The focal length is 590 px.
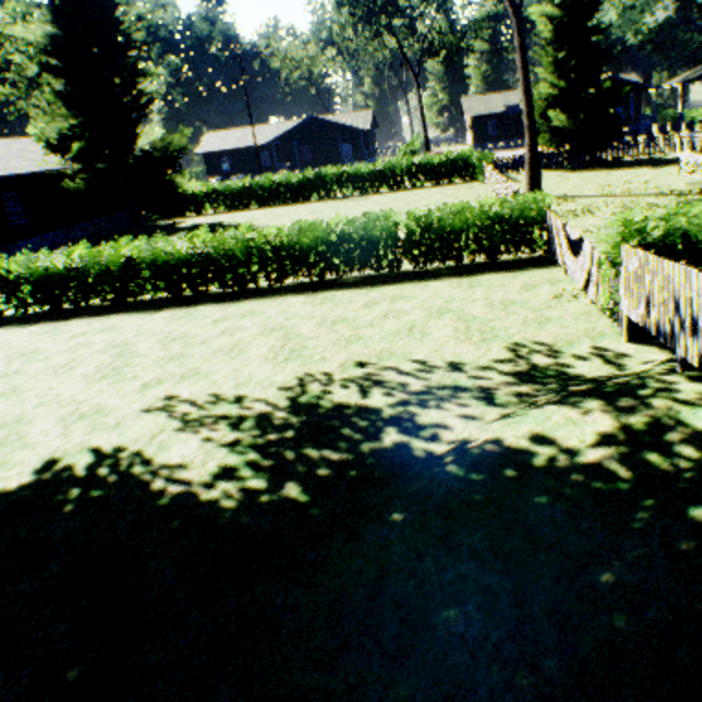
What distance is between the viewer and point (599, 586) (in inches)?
180

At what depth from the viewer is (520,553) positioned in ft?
17.2

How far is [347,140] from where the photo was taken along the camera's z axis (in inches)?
2709

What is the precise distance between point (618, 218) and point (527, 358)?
3215mm

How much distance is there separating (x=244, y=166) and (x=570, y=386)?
226ft

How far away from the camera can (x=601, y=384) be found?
8.45m

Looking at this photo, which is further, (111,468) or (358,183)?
(358,183)

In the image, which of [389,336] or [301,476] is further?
[389,336]

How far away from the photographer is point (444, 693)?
413 cm

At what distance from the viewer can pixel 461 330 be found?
12209 mm

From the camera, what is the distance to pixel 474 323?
1251cm

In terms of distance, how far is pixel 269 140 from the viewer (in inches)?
2544

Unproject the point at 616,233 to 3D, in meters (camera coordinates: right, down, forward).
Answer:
(4.90, -2.18, 10.46)

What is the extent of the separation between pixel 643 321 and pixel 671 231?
1.89m

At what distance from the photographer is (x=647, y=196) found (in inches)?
946

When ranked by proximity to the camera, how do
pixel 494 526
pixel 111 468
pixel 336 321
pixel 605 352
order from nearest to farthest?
pixel 494 526
pixel 111 468
pixel 605 352
pixel 336 321

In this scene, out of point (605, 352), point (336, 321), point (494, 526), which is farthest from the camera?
point (336, 321)

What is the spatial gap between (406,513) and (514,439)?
1829 mm

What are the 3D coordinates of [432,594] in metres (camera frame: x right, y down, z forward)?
(0.69, 2.03, 5.05)

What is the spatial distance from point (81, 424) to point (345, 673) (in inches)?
309

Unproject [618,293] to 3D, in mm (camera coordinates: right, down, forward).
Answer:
(4837, -1041, 10312)

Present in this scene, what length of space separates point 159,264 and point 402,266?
24.6 ft

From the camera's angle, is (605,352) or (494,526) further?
(605,352)
